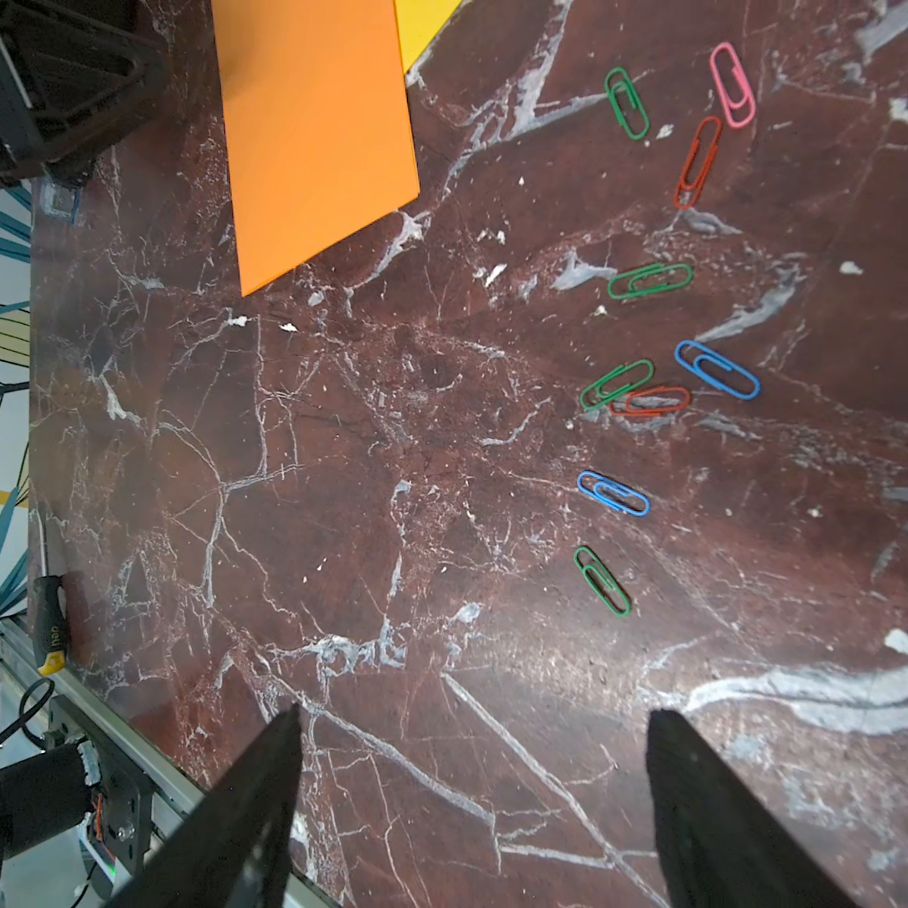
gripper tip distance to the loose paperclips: 5.0 inches
